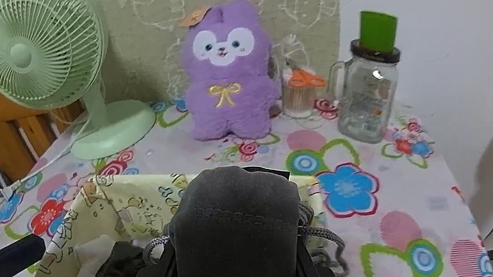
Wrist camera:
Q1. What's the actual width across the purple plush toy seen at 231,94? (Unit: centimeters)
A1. Side to side, the width of the purple plush toy seen at 231,94 is about 11.8 cm.

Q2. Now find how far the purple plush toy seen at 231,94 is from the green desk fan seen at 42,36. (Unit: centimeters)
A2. The purple plush toy seen at 231,94 lies at a distance from the green desk fan seen at 42,36 of about 26.6 cm.

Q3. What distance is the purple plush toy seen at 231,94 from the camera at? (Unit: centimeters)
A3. In camera coordinates, the purple plush toy seen at 231,94 has a depth of 36.8 cm.

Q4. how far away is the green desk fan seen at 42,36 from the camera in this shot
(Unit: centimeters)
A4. The green desk fan seen at 42,36 has a depth from the camera of 23.8 cm.

